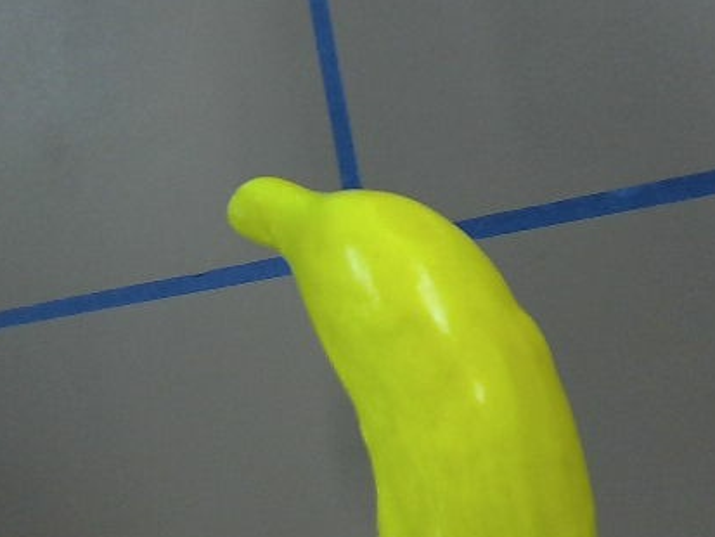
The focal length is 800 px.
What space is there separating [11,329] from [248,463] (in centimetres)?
17.4

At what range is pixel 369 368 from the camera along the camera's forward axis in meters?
0.15

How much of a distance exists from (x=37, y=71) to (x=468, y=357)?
414 mm

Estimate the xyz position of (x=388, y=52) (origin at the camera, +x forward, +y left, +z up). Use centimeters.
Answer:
(38.1, -1.5, 10.3)

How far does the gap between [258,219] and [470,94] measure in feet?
0.67

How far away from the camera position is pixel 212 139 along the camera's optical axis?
1.387ft

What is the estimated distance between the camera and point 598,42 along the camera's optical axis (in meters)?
0.34

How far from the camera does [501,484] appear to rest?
131 millimetres

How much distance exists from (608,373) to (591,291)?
0.04 m

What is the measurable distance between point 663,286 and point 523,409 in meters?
0.22

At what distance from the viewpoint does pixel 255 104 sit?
1.351 feet

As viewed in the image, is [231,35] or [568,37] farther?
[231,35]

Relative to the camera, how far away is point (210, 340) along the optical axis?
42.2 cm

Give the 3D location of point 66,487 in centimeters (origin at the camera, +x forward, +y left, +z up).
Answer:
(46.3, 16.4, -12.4)

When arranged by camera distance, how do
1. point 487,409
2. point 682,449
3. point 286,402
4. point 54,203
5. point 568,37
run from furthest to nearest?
point 54,203, point 286,402, point 568,37, point 682,449, point 487,409

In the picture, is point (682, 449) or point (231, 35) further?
point (231, 35)

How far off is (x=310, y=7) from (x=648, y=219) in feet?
0.64

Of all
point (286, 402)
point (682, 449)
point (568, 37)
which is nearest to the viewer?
point (682, 449)

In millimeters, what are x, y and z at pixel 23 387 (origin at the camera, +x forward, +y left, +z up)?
(477, 194, -69)

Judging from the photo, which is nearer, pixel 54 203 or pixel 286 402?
pixel 286 402

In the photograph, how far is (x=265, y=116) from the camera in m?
0.41

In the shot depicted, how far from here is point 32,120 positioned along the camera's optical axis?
0.47 metres

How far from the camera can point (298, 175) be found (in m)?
0.40
